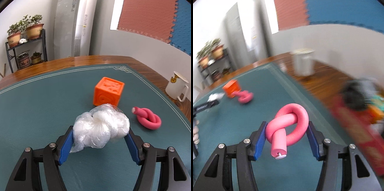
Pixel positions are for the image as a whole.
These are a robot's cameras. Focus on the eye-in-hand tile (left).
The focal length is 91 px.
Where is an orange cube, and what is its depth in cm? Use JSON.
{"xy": [108, 91], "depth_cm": 17.6}
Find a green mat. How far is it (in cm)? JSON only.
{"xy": [24, 111], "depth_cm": 17.2}
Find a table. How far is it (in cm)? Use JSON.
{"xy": [71, 62], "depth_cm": 41.9}
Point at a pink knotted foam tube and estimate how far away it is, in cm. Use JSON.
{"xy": [148, 118], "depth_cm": 18.3}
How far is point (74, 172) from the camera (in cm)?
10.6
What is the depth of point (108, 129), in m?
0.09
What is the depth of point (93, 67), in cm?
37.5
